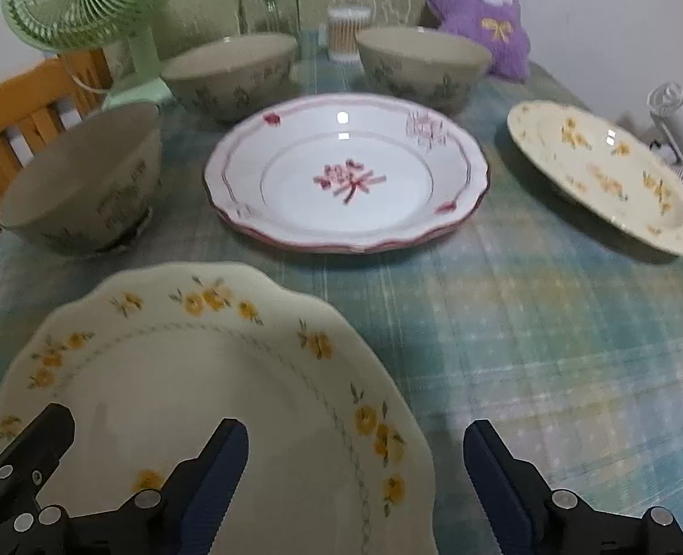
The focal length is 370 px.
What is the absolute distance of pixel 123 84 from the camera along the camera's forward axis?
0.390m

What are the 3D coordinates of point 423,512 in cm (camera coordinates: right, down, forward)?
(2.6, 7.3, 9.5)

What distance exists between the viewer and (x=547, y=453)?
133 millimetres

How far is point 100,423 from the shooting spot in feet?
0.438

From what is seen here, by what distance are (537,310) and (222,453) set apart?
0.566 feet

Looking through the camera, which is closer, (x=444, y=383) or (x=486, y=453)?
(x=486, y=453)

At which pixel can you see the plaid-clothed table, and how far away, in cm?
(565, 339), 16.9 cm

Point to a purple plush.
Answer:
[482,7]

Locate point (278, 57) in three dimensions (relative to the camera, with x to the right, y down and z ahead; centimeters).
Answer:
(-5.1, -17.9, 25.4)

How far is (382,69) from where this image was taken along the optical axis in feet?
0.880

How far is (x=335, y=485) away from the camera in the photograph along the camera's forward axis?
11.9cm

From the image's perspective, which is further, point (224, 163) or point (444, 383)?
point (224, 163)

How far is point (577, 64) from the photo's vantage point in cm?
49.7

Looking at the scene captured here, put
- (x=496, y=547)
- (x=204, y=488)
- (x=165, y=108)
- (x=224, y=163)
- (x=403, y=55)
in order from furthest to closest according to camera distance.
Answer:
(x=165, y=108) > (x=403, y=55) > (x=224, y=163) > (x=496, y=547) > (x=204, y=488)

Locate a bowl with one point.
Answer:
(86, 185)

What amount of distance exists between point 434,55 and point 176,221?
29.2cm

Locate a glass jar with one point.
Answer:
(267, 2)

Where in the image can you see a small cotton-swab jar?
(349, 31)

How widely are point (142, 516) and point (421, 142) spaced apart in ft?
0.864

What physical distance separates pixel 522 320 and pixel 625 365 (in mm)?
72

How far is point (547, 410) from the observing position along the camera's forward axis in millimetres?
146

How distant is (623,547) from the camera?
4.4 cm
